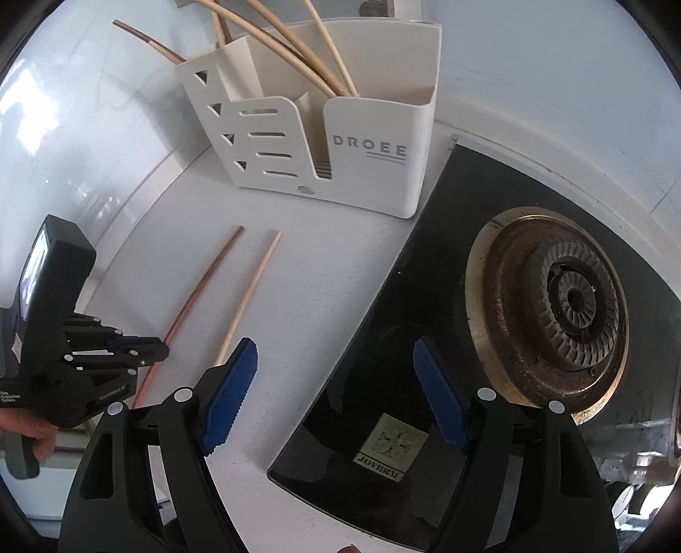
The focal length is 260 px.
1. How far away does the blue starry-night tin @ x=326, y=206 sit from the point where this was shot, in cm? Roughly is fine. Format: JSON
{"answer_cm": null}
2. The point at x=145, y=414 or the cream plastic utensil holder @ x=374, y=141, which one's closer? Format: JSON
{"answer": "point at x=145, y=414"}
